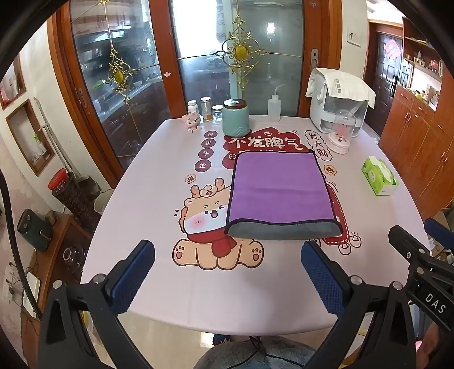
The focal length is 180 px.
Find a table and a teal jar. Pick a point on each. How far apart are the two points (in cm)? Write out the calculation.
Table: pixel (159, 181), depth ≈ 54.5 cm
Teal jar: pixel (236, 116), depth ≈ 60.7 cm
Gap across the image ≈ 35.6 cm
Depth gap = 60.7 - 54.5 = 6.2 cm
Total distance = √(gap across the image² + depth gap²) = √(35.6² + 6.2²) = 36.1 cm
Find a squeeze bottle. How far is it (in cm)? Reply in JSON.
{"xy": [275, 106], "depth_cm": 70.7}
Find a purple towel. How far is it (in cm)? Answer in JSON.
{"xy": [279, 188], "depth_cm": 48.2}
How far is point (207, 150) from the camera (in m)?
0.634
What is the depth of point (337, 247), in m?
0.352
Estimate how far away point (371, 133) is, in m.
0.702
